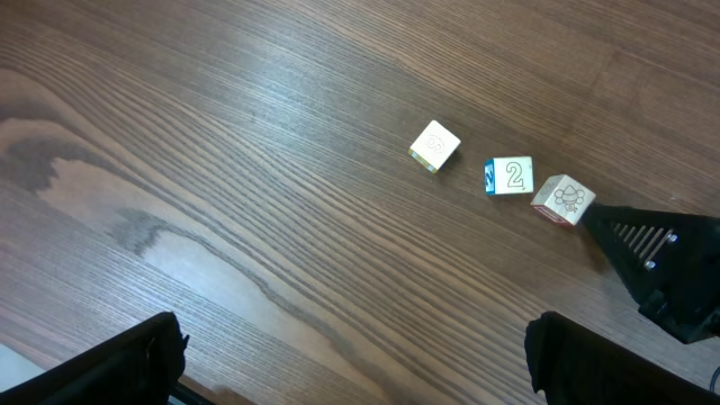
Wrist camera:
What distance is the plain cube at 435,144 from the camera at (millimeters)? 296 mm
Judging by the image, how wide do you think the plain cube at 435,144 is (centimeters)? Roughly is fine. 3 cm
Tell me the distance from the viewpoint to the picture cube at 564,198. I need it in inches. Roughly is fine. 11 in
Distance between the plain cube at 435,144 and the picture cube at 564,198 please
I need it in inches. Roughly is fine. 4 in
